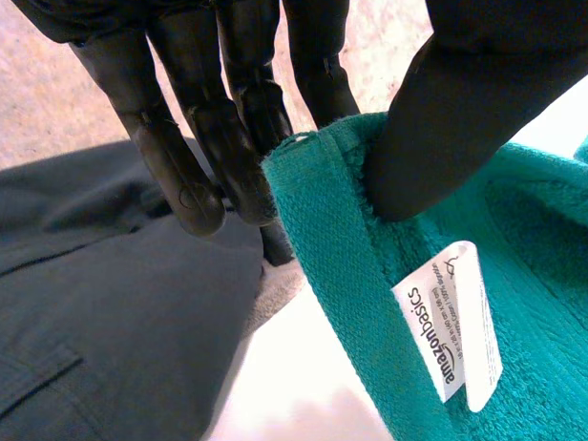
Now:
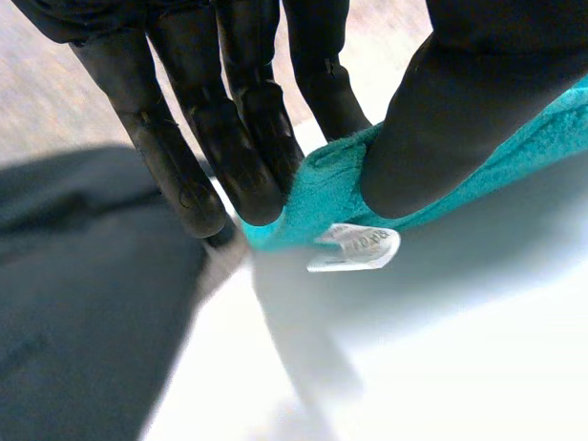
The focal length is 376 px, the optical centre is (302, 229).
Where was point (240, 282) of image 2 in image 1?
[299, 304]
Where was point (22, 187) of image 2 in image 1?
[79, 179]
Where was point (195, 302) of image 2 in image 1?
[249, 321]
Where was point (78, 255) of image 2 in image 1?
[128, 256]
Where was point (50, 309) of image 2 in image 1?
[91, 317]
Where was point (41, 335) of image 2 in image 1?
[78, 347]
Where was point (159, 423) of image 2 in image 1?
out of view
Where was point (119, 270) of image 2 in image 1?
[171, 278]
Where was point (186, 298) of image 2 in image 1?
[240, 316]
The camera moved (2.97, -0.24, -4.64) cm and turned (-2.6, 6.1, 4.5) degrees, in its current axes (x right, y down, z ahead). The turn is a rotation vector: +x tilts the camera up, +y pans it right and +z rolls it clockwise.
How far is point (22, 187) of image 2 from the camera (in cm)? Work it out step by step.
Same point in image 1: (79, 179)
Lens distortion: small
With the camera's turn undone = (79, 179) rotated by (2.6, -6.1, -4.5) degrees = (15, 178)
Shift in y = 178 − 187 = -9 px, too small to triangulate
Estimated depth ≈ 36.5 cm
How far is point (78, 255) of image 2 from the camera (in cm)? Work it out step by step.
Same point in image 1: (128, 256)
Lens distortion: small
With the camera's turn undone = (128, 256) rotated by (2.6, -6.1, -4.5) degrees = (80, 256)
Shift in x = 80 − 78 = 2 px, too small to triangulate
Estimated depth ≈ 30.0 cm
